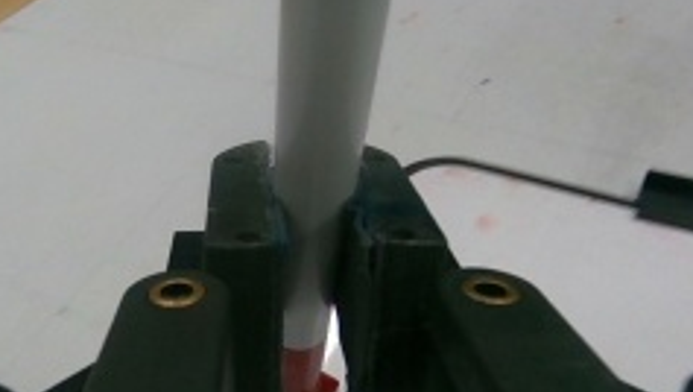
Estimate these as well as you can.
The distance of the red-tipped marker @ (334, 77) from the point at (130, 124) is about seventeen centimetres.
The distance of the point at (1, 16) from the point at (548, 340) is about thirty-four centimetres.
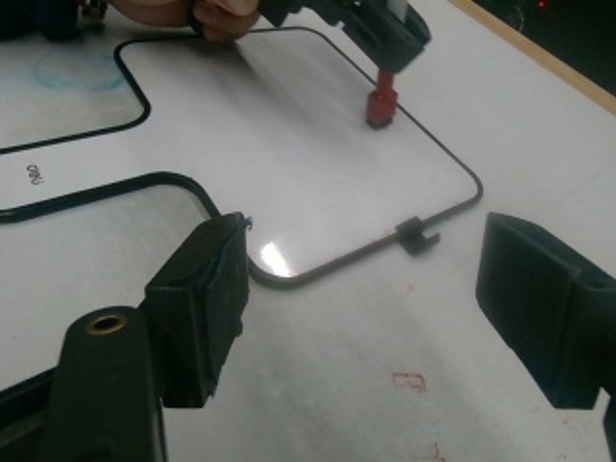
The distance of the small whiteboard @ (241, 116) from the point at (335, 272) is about eleven centimetres.
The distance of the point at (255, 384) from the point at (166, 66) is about twenty centimetres.
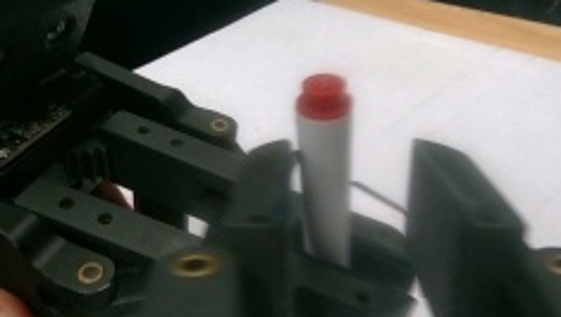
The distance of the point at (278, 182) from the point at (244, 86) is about thirty-eight centimetres.
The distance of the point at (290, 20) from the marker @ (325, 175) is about forty-nine centimetres.
